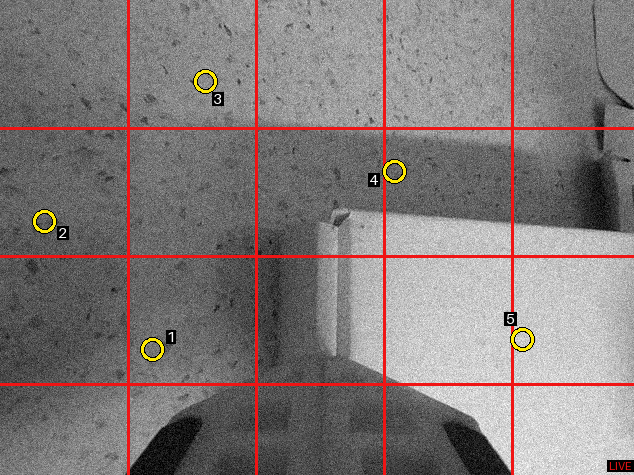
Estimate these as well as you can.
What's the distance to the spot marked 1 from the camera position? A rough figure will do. 4 inches
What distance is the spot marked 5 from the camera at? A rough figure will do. 5 inches
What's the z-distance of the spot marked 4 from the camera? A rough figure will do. 6 inches
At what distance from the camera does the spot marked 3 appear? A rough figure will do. 5 inches
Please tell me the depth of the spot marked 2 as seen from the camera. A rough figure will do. 4 inches
